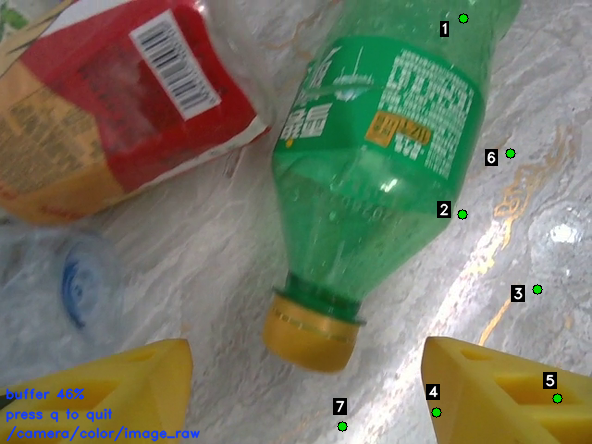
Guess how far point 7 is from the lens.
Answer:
14.5 cm.
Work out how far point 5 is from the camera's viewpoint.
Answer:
6.5 cm.
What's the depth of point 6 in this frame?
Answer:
15.6 cm.
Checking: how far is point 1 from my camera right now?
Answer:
10.4 cm.
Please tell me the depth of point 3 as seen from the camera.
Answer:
15.0 cm.
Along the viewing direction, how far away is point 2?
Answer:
15.3 cm.
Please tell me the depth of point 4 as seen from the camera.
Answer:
8.5 cm.
